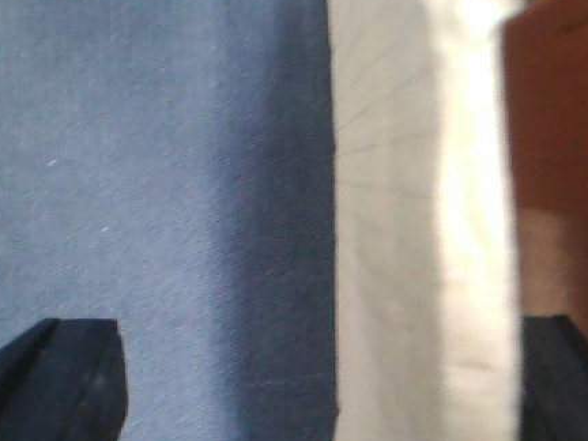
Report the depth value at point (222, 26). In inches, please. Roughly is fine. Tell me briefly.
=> Point (222, 26) appears at a camera distance of 10 inches.
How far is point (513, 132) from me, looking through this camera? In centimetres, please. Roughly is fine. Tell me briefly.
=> Relative to the camera, point (513, 132) sits at a depth of 18 centimetres.
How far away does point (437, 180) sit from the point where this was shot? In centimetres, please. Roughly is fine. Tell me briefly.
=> Measured from the camera, point (437, 180) is 7 centimetres away.
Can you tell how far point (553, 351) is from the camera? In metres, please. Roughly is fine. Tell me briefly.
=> Looking through the camera, point (553, 351) is about 0.10 metres away.
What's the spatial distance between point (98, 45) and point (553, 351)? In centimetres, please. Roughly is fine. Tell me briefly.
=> Point (98, 45) and point (553, 351) are 22 centimetres apart.
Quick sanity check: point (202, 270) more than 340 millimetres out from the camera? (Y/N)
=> N
